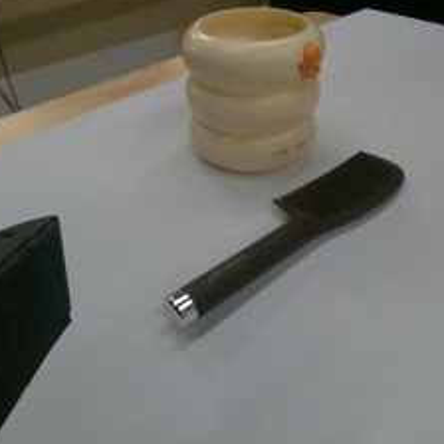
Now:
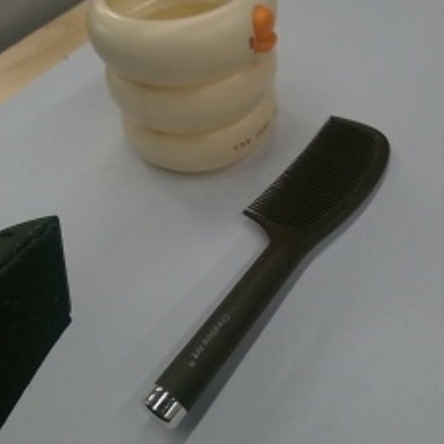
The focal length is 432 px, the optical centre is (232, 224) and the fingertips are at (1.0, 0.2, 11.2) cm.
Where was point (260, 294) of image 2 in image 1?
[275, 249]
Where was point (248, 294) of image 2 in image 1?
[265, 246]
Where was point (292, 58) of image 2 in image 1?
[334, 108]
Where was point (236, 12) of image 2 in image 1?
[293, 45]
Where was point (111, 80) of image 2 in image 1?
[190, 90]
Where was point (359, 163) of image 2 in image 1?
[376, 181]
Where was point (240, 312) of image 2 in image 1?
[257, 257]
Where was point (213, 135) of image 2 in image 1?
[260, 142]
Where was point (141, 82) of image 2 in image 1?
[213, 87]
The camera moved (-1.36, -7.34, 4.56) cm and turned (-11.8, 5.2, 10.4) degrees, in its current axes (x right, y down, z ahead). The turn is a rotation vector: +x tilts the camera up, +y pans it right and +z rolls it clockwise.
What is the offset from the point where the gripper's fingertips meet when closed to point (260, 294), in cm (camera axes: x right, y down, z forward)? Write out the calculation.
In image 1: (275, 249)
Lens distortion: small
With the camera's turn undone = (275, 249) rotated by (11.8, -5.2, -10.4) degrees = (232, 155)
Disparity in y = 155 - 294 = -139 px
Pixels from centre = 155 - 224 = -69 px
Depth = (focal length * move down - pixels from centre * move ahead) / disparity = (432 * (-7.34) - (-69) * 4.56) / (-139) = (-3170.88 - (-314.64)) / (-139) = -2856.24 / (-139) = 20.5 cm
Right of the camera = (x - centre x) * depth / focal length = (260 - 232) * 20.5 / 432 = 1.3 cm
Down from the camera = (y - centre y) * depth / focal length = (294 - 224) * 20.5 / 432 = 3.3 cm
Offset = (right, down, depth) - fingertips = (1.3, 3.3, 20.5) - (1.0, 0.2, 11.2) = (0.3, 3.1, 9.3) cm
Between the fingers? no
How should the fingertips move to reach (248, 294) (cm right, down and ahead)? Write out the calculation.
In image 1: (265, 246)
Lens distortion: small
With the camera's turn undone = (265, 246) rotated by (11.8, -5.2, -10.4) degrees = (221, 154)
Disparity in y = 154 - 294 = -140 px
Pixels from centre = 154 - 224 = -70 px
Depth = (focal length * move down - pixels from centre * move ahead) / disparity = (432 * (-7.34) - (-70) * 4.56) / (-140) = (-3170.88 - (-319.2)) / (-140) = -2851.68 / (-140) = 20.4 cm
Right of the camera = (x - centre x) * depth / focal length = (248 - 232) * 20.4 / 432 = 0.8 cm
Down from the camera = (y - centre y) * depth / focal length = (294 - 224) * 20.4 / 432 = 3.3 cm
Offset = (right, down, depth) - fingertips = (0.8, 3.3, 20.4) - (1.0, 0.2, 11.2) = (-0.2, 3.1, 9.2) cm
Between the fingers? no
